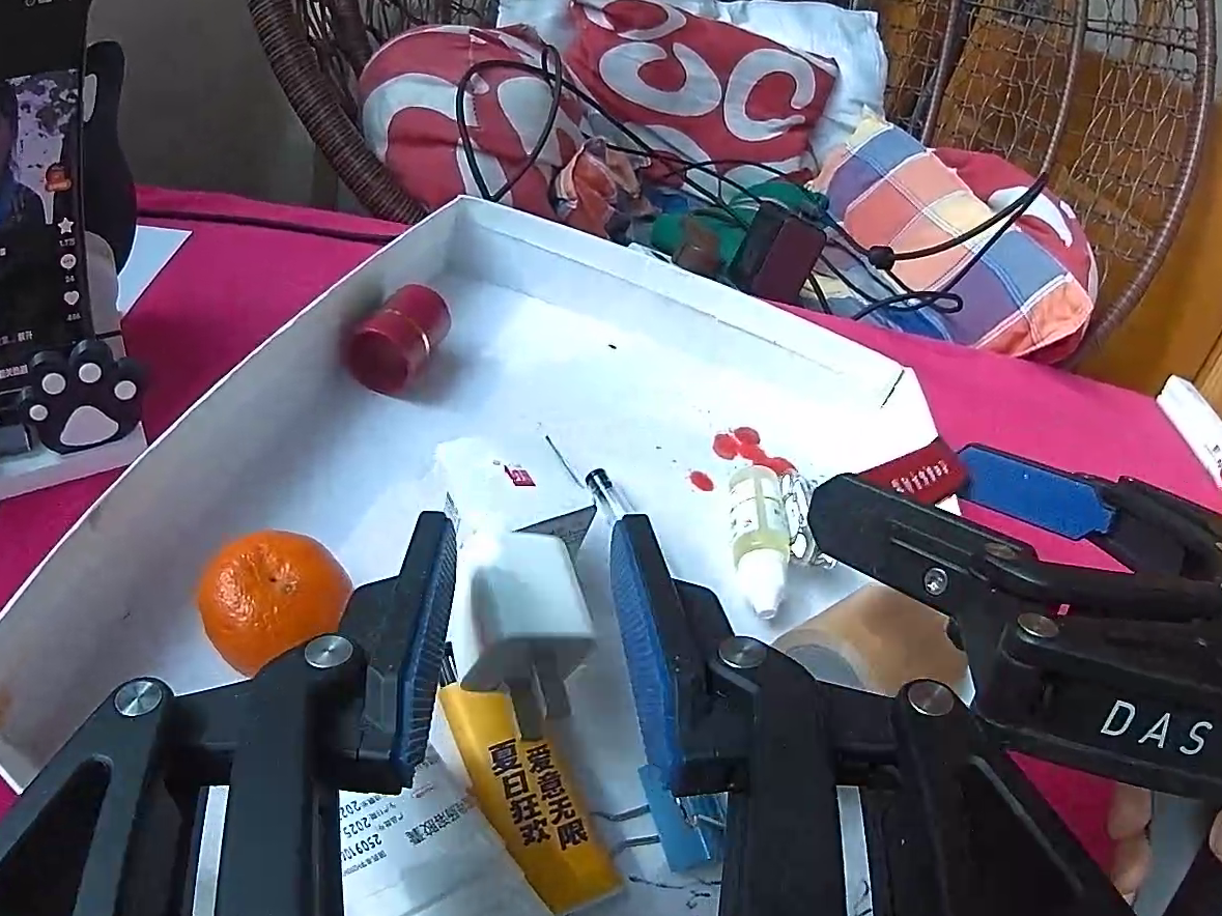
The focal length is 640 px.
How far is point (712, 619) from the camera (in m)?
0.09
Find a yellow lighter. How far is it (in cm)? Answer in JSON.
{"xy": [538, 793], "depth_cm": 12.9}
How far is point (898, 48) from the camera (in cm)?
76.0
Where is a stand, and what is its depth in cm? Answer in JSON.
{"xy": [85, 398], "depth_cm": 16.6}
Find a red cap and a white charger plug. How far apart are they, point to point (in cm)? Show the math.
Red cap: at (398, 352), depth ≈ 23.1 cm
White charger plug: at (533, 617), depth ≈ 12.7 cm
Difference across the image ≈ 7.7 cm
Depth difference = 23.1 - 12.7 = 10.4 cm
Straight-line distance = √(difference across the image² + depth difference²) = √(7.7² + 10.4²) = 12.9 cm
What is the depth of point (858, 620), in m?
0.15
